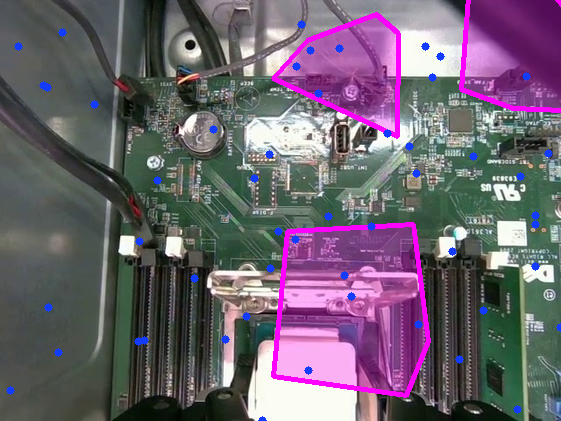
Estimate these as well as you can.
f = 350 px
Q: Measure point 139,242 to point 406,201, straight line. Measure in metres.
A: 0.120 m.
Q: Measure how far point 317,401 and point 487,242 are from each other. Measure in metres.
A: 0.104 m.
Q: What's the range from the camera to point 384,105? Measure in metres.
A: 0.165 m.
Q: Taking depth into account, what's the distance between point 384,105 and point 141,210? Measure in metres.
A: 0.121 m.
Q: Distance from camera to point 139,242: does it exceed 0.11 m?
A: Yes.
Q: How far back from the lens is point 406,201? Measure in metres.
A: 0.160 m.
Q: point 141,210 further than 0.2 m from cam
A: No.
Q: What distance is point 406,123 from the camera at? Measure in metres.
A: 0.164 m.
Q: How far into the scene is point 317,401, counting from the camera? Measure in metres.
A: 0.143 m.
